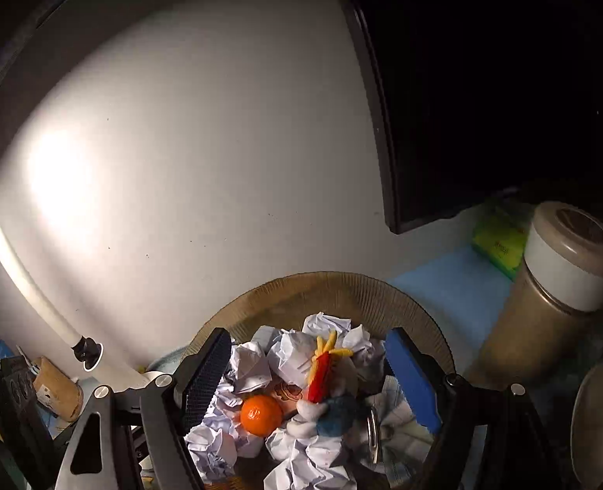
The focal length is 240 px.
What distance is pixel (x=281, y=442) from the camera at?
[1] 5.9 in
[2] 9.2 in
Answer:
1
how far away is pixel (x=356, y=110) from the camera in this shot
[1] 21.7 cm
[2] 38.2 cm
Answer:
1
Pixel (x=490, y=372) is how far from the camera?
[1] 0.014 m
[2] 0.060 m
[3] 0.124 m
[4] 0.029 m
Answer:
3
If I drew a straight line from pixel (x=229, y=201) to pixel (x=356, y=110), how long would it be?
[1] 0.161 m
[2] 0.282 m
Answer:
1
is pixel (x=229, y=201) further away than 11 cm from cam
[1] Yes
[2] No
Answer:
1
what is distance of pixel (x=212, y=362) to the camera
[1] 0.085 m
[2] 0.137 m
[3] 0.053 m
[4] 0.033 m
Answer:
1
